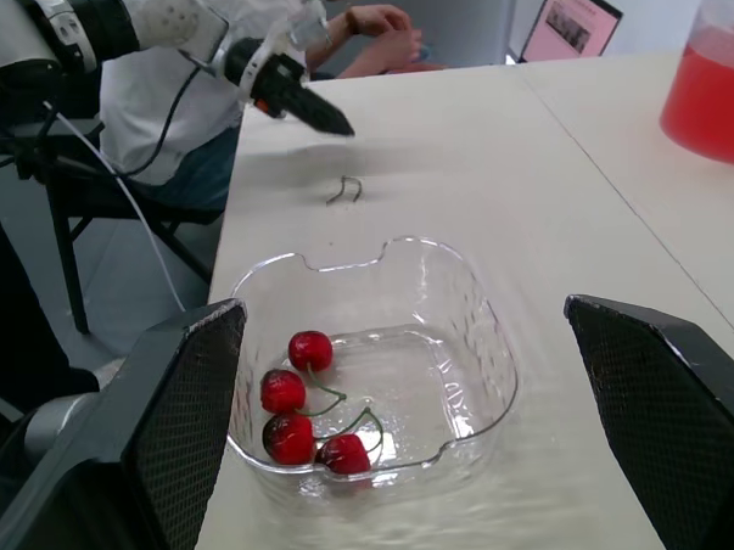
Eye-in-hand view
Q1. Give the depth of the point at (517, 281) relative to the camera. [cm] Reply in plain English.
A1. The depth is 38.6 centimetres.

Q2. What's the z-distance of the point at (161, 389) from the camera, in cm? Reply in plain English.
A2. Depth: 6.2 centimetres.

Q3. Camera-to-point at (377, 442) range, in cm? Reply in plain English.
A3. It's 29.7 centimetres away.

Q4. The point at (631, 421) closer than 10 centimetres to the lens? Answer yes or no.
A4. Yes.

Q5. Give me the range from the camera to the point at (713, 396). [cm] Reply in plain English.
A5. I'd estimate 6.2 centimetres.

